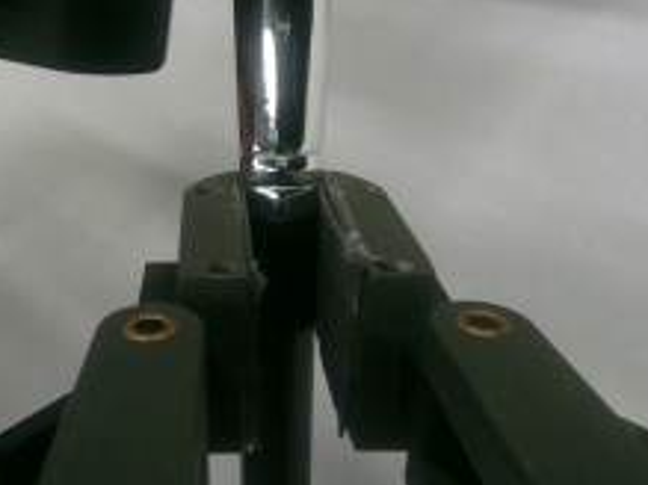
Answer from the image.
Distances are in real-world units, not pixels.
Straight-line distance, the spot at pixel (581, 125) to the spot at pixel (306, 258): 10cm.
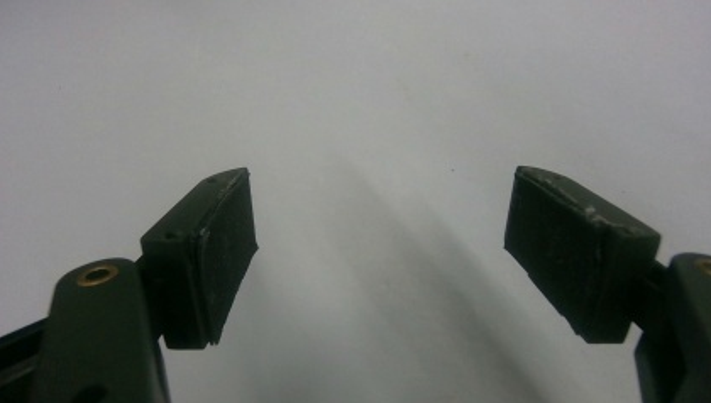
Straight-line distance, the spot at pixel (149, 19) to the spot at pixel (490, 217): 21cm.
